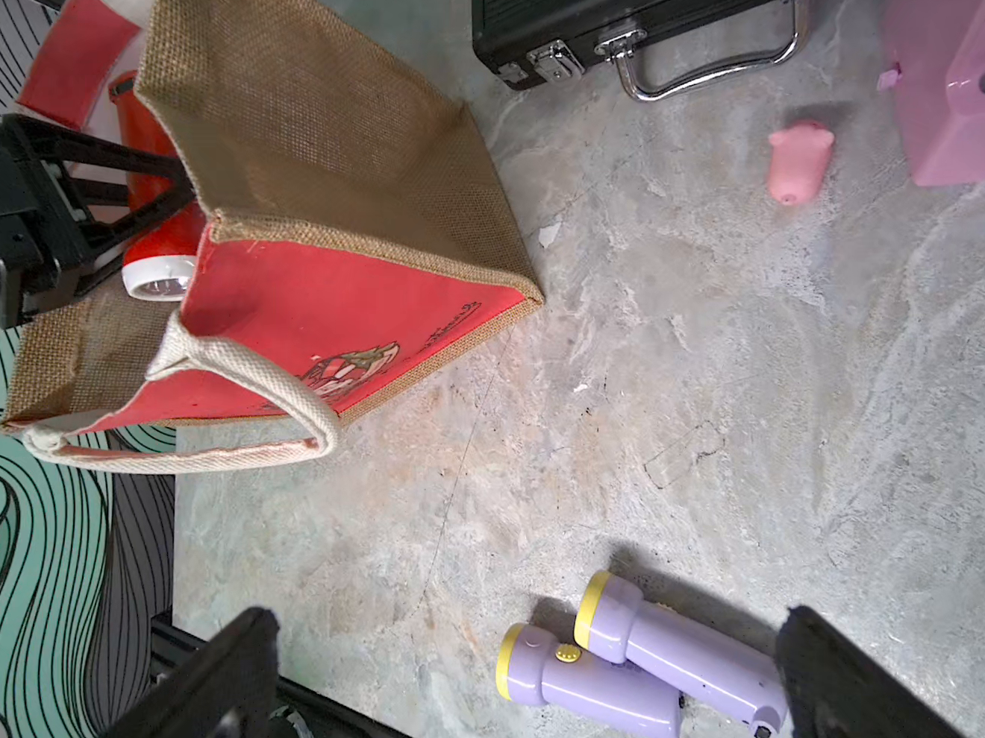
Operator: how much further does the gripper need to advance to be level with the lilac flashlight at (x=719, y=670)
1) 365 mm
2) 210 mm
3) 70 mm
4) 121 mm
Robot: 4
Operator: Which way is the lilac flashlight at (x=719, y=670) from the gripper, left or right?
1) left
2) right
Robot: 2
